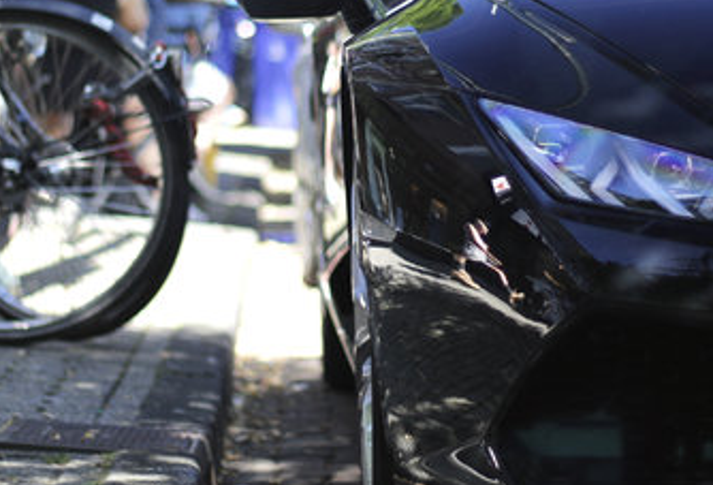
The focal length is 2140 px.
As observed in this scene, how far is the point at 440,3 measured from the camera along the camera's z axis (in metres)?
4.12

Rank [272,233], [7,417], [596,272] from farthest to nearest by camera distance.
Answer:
[272,233] > [7,417] > [596,272]

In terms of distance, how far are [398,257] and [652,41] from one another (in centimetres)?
57

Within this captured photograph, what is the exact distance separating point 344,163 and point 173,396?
1250 mm

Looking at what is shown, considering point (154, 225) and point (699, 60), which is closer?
point (699, 60)

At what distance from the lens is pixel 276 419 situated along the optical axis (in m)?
6.15

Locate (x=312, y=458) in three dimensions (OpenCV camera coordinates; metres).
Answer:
(-0.11, 0.55, 5.54)

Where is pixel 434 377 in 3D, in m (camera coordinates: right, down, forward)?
(0.13, 0.22, 3.55)

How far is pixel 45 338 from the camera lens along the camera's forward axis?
19.1 feet

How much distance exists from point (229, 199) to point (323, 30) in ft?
20.2

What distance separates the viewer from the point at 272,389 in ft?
21.9

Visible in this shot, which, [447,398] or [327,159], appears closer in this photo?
[447,398]

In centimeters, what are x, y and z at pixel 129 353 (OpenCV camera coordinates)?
(-66, 32, 626)

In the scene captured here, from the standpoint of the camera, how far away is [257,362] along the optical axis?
7.26m

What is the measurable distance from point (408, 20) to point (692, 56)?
697 millimetres

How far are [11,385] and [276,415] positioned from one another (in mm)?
969

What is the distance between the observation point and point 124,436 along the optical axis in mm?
4927

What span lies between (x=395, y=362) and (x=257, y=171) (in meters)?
10.7

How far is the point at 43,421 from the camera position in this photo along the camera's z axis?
5.05 metres

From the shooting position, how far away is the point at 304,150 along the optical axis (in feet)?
22.0

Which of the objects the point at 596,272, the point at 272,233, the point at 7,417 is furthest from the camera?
the point at 272,233

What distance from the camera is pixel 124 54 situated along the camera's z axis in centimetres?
558

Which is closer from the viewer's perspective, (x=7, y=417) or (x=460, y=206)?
(x=460, y=206)
